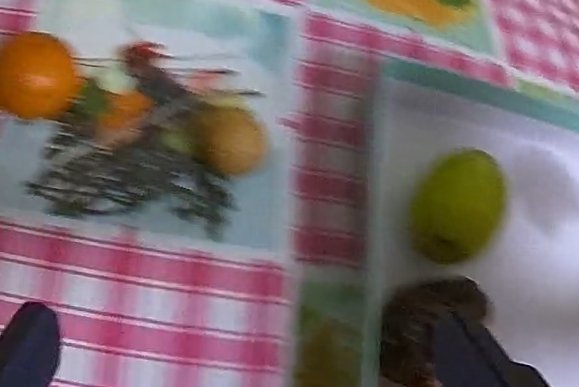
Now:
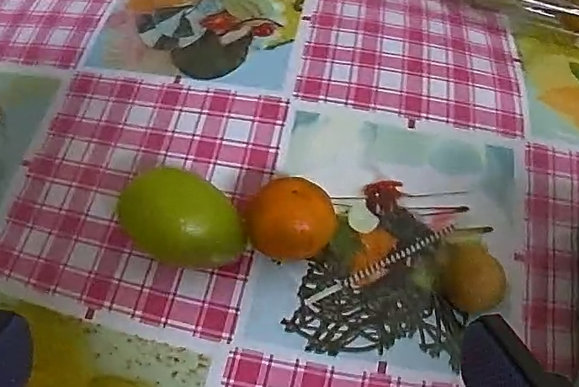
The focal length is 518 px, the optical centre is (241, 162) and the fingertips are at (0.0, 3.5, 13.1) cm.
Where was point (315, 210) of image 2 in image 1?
[55, 65]
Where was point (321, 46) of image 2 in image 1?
out of view
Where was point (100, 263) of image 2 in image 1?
out of view
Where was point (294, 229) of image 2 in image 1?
[31, 83]
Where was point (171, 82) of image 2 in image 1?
out of view
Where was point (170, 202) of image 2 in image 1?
out of view
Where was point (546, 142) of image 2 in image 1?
[330, 13]
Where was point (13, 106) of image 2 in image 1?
out of view
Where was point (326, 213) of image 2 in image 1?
[67, 69]
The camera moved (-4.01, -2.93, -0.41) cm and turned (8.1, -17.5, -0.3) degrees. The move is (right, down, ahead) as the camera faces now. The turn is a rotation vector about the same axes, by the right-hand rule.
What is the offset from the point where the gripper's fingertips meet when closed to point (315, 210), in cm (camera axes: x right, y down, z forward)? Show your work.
Same point in image 1: (55, 65)
Lens distortion: too large to triangulate
Depth ≈ 20.1 cm
Right of the camera = (x − centre x) × depth / focal length = (315 − 241) × 20.1 / 518 = 2.9 cm
Down from the camera = (y − centre y) × depth / focal length = (210 − 162) × 20.1 / 518 = 1.9 cm
Offset = (right, down, depth) − fingertips = (2.9, 1.9, 20.1) − (0.0, 3.5, 13.1) = (2.9, -1.6, 7.0) cm
Would the fingertips close on that exact spot? no
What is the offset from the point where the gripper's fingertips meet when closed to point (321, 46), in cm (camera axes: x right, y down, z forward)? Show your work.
Same point in image 1: out of view, so can't triangulate
Depth ≈ 27.7 cm
Right of the camera ≈ 4.4 cm
Down from the camera ≈ -6.3 cm
Offset = (right, down, depth) − fingertips = (4.4, -6.3, 27.7) − (0.0, 3.5, 13.1) = (4.4, -9.8, 14.6) cm
Would the fingertips close on that exact spot? no
